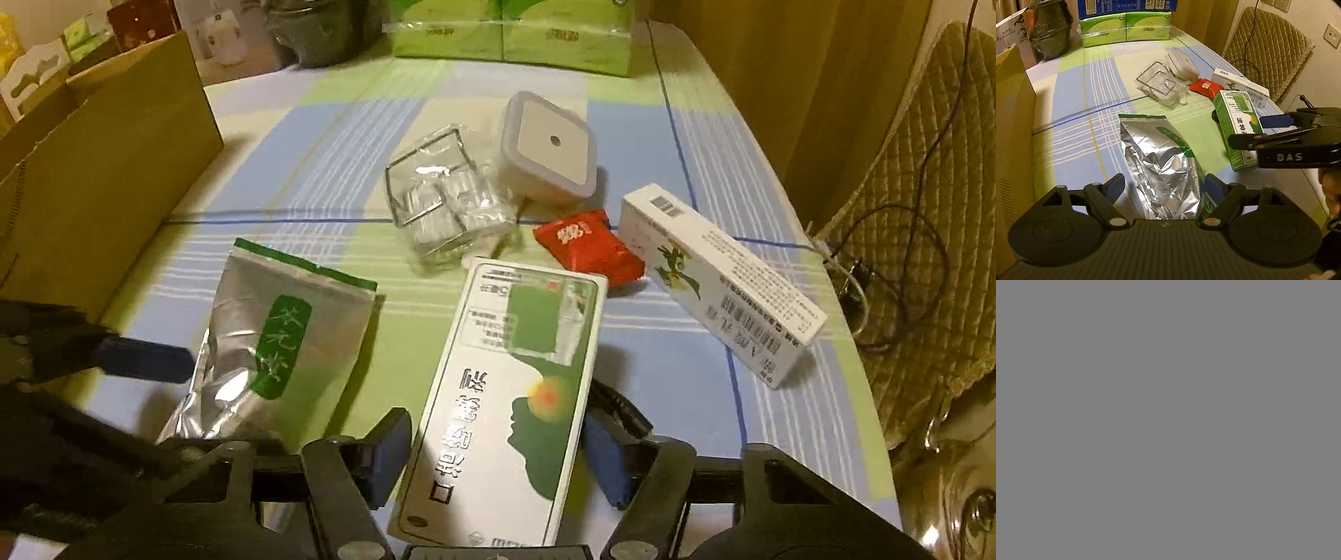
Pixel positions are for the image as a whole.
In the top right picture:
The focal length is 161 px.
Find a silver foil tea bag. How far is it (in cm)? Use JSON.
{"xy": [1159, 155], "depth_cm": 13.5}
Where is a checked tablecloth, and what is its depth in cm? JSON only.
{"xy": [1082, 121], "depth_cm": 23.2}
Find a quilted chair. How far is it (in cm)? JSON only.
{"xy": [1267, 43], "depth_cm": 56.0}
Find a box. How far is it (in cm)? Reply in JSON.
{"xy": [1237, 121], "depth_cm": 20.0}
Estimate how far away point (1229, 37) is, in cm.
79.6
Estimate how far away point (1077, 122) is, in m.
0.230
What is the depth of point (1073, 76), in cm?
29.8
